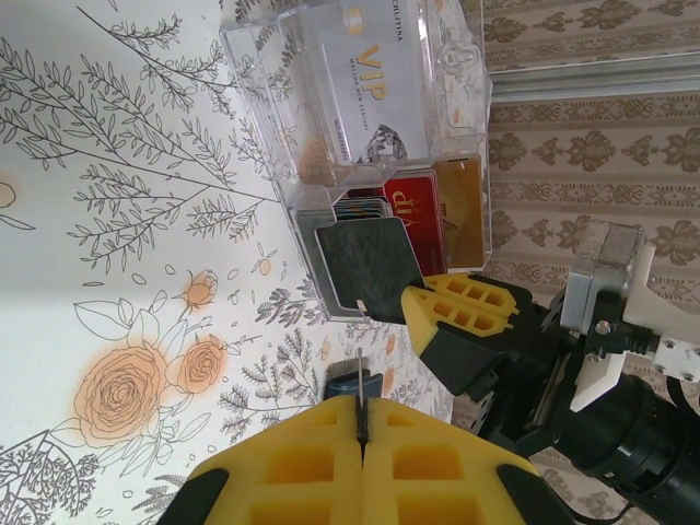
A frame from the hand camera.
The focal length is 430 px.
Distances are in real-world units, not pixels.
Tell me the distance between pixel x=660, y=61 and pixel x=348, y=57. 66 cm
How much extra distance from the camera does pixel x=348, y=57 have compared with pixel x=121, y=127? 6 cm
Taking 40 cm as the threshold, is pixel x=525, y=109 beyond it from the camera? yes
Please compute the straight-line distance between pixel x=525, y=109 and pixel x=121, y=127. 75 cm
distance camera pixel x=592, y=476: 22 cm
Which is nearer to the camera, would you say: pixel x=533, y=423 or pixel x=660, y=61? pixel x=533, y=423
